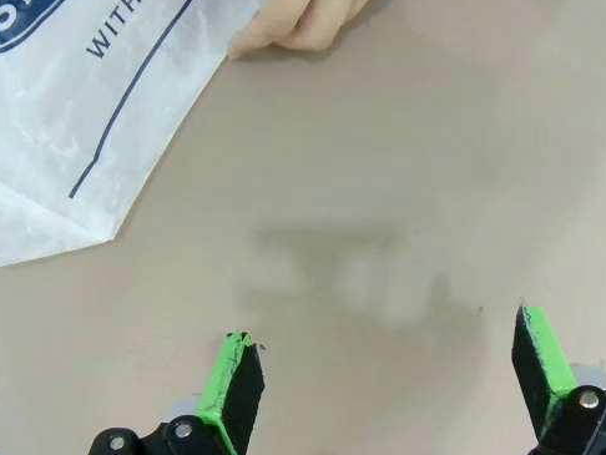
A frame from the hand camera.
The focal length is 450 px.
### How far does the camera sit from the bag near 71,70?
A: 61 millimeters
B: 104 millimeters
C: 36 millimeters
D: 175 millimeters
D

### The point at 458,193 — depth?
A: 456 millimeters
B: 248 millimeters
B

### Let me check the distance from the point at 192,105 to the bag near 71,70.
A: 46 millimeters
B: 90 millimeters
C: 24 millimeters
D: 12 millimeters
B

